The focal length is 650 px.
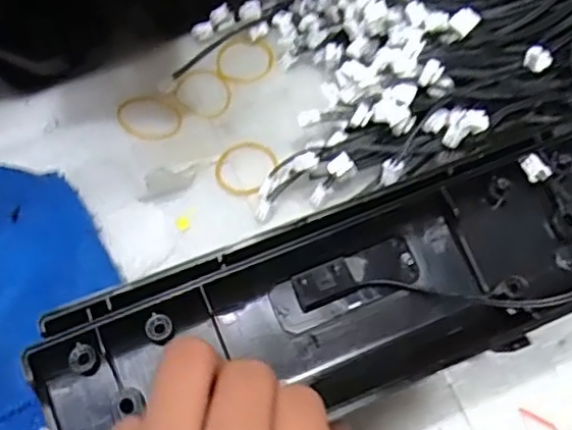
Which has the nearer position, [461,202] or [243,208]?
[461,202]

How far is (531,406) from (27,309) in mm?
223

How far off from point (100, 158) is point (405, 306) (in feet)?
0.543

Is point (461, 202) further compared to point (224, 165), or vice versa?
point (224, 165)

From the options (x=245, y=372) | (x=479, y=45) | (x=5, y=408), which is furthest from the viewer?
(x=479, y=45)

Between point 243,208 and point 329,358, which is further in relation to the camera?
point 243,208

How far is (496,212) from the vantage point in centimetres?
27.5

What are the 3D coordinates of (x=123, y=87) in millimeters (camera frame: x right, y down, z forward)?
(-86, -68, 342)

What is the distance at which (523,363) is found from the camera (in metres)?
0.282

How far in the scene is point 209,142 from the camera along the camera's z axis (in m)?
0.327

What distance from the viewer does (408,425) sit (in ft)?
0.887

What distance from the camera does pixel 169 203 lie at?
12.31 inches

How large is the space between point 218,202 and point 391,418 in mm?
127

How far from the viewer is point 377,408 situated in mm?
275

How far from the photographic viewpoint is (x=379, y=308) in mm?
258

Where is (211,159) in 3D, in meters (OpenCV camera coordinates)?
(-0.037, -0.028, 0.322)

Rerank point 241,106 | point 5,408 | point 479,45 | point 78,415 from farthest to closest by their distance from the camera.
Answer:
point 241,106, point 479,45, point 5,408, point 78,415

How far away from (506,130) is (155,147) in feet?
0.553

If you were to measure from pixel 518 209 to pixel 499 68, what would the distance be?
0.218 ft

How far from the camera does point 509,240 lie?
27.4 centimetres

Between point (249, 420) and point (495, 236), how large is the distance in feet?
0.475

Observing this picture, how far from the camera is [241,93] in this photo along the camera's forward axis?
1.116 feet

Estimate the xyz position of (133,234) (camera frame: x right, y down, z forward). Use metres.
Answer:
(-0.072, 0.009, 0.305)
